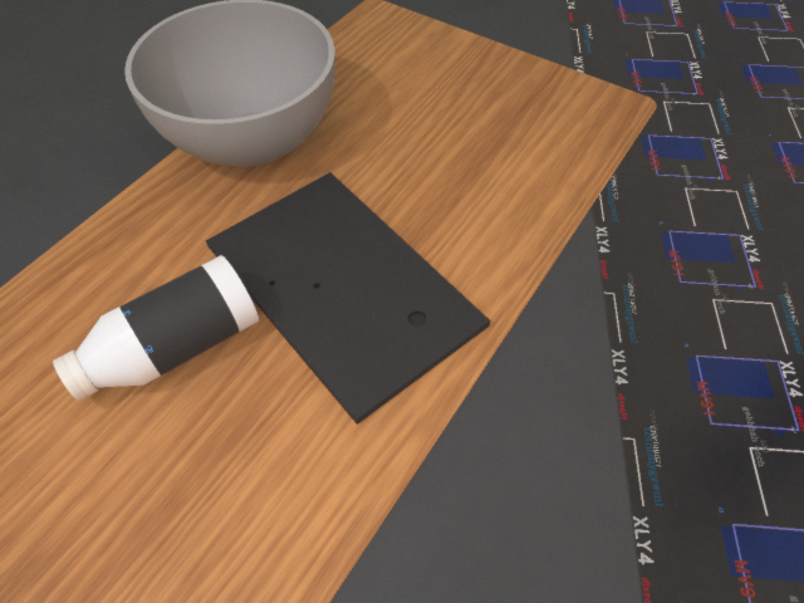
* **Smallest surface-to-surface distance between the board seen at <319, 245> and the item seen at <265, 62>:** 1.2in
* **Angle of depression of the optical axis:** 55°
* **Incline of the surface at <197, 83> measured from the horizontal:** 55°
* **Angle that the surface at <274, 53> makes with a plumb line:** 26°
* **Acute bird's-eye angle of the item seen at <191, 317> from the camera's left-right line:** 36°
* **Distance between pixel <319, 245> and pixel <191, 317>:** 4.7in
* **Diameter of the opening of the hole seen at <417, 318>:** 0.5in
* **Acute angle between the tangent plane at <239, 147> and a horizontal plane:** 75°
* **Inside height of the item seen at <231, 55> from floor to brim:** 3.2in
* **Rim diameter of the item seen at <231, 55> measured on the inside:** 6.0in
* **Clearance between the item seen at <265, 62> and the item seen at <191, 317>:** 3.6in
